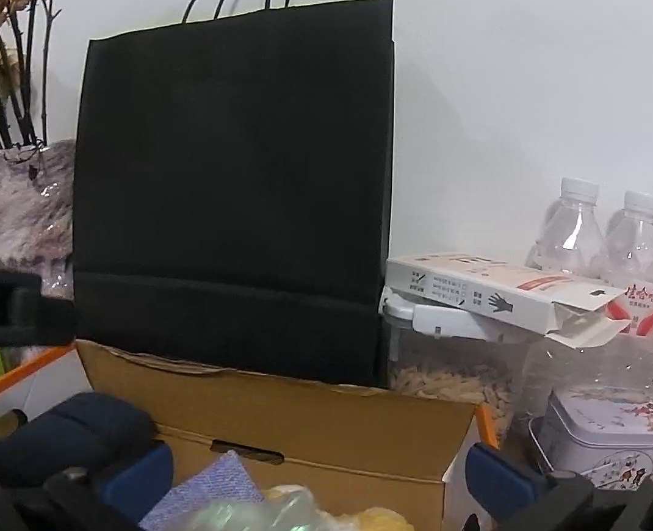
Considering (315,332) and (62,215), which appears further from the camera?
(62,215)

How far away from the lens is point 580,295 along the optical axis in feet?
0.801

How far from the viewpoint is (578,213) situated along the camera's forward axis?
32.7 centimetres

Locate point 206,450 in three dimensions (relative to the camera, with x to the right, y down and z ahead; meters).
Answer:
(-0.090, 0.136, 0.310)

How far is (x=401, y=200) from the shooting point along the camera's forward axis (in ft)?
1.265

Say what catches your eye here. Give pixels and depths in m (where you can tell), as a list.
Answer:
- purple cloth (213, 487)
- box (320, 411): 0.291 m
- iridescent plastic bag (253, 530)
- tin (607, 439): 0.248 m

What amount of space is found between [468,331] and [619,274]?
0.165 meters

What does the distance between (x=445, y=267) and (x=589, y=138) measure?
193mm

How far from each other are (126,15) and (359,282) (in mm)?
383

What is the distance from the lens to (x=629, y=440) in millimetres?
245

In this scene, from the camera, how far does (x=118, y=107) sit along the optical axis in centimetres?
30.5

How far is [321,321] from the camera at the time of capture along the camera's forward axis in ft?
0.962

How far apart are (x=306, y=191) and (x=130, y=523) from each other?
0.777ft

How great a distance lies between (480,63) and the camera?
0.348 m

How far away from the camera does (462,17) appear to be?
0.341 metres

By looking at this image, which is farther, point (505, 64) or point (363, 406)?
point (505, 64)

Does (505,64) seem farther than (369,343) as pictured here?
Yes

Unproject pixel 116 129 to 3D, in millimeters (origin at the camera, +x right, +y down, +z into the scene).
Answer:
(-157, -108, 308)
